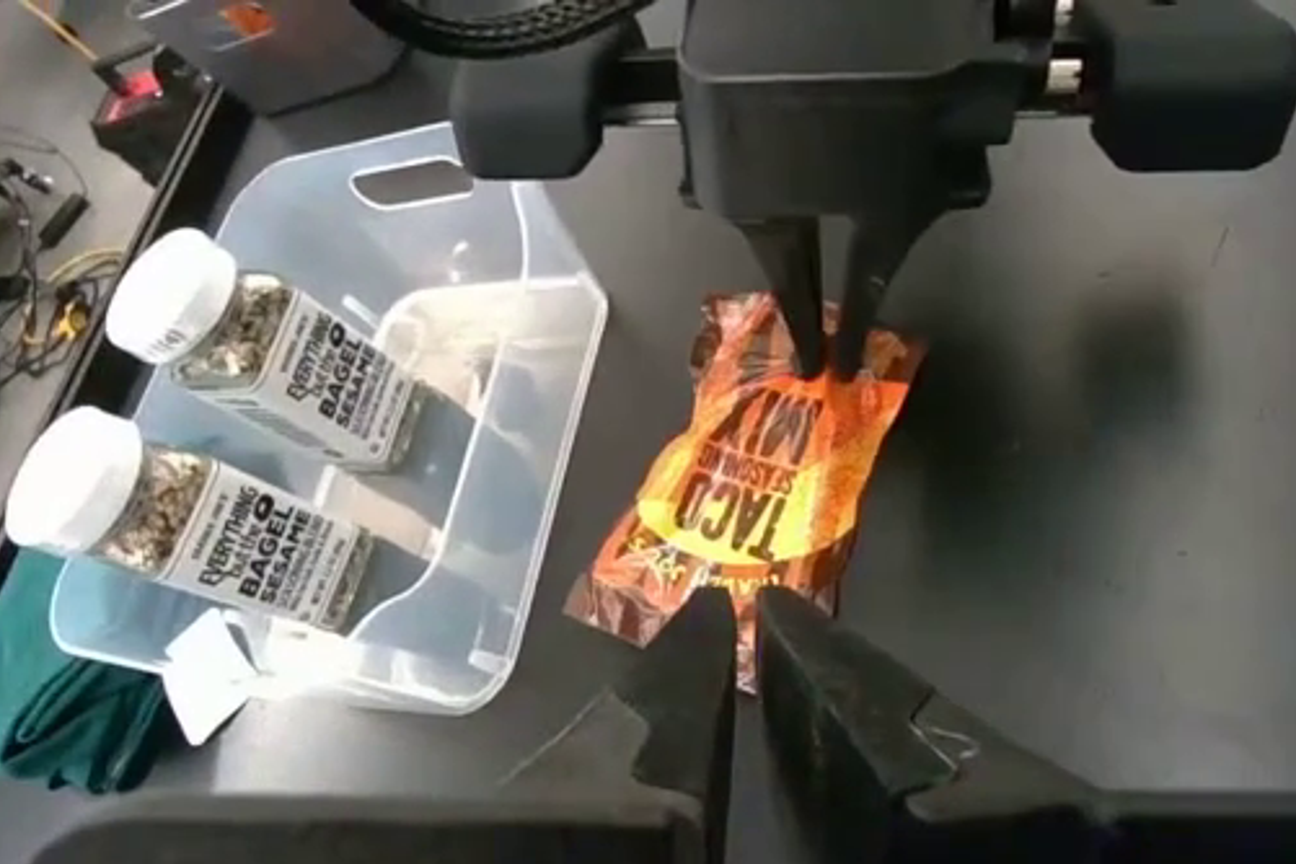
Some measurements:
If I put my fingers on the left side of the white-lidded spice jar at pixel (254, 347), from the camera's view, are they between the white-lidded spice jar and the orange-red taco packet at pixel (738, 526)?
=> No
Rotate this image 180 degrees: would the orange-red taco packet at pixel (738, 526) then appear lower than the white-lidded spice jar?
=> No
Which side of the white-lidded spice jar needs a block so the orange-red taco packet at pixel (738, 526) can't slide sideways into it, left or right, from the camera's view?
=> Right
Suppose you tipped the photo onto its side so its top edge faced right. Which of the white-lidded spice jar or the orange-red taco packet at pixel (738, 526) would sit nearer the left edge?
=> The orange-red taco packet
